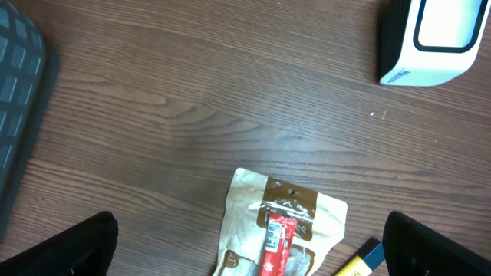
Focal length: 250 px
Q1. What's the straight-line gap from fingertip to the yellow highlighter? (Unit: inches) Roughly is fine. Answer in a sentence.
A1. Distance is 11 inches.

